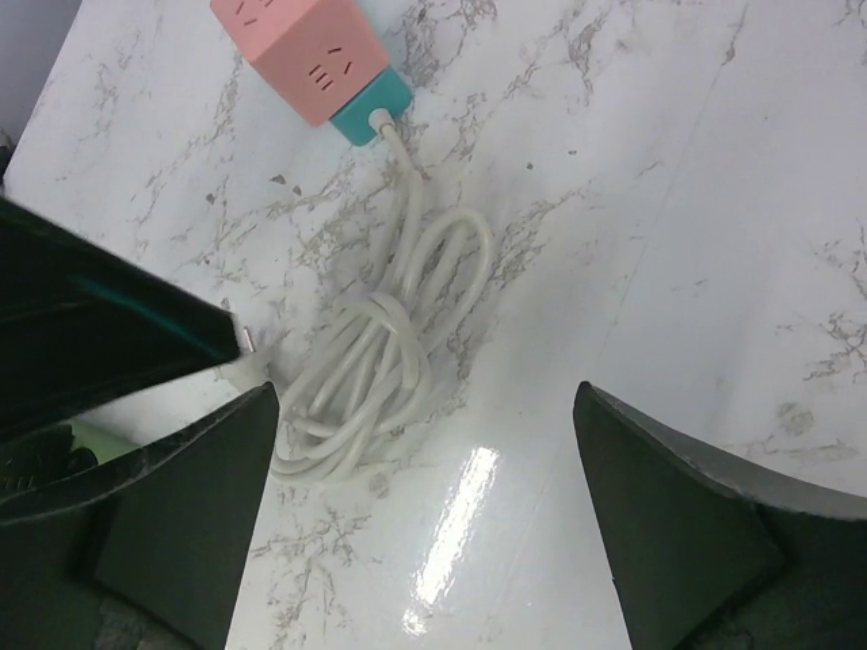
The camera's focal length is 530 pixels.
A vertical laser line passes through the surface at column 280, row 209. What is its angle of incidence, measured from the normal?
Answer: 0°.
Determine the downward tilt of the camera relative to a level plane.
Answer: 63°.
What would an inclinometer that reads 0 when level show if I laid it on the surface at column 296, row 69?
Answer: 88°.
